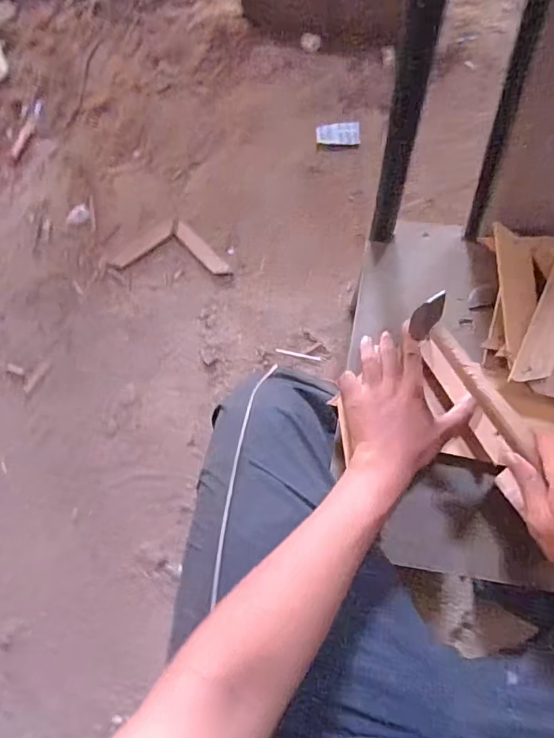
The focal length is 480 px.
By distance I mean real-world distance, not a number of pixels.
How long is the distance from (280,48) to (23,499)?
1233 mm

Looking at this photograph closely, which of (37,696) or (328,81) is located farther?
(328,81)

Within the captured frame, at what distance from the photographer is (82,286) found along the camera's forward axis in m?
1.116

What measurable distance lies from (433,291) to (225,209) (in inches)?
26.74

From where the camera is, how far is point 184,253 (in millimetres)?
1107

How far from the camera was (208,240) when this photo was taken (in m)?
1.104

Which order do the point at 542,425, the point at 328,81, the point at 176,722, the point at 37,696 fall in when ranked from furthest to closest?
the point at 328,81 → the point at 37,696 → the point at 542,425 → the point at 176,722

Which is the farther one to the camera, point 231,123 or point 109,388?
point 231,123

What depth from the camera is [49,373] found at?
3.622ft

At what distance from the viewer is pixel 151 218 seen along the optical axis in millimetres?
1127

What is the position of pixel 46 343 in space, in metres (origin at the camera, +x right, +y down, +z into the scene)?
(-0.533, -0.060, 1.113)

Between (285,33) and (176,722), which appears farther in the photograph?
(285,33)

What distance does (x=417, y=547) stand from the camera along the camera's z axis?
50.9 centimetres

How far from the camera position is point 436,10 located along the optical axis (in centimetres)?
113.5

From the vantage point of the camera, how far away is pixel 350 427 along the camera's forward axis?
0.525 meters

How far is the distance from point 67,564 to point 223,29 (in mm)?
1306

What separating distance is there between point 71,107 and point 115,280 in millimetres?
468

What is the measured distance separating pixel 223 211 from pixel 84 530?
0.782 metres

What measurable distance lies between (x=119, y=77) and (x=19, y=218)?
424 millimetres

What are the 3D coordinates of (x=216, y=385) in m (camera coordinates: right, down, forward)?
(-0.134, 0.037, 1.050)

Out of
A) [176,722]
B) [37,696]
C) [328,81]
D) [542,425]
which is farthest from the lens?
[328,81]

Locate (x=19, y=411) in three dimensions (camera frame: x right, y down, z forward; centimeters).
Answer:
(-58.0, 9.7, 108.6)

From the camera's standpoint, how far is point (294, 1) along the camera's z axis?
1.145 metres
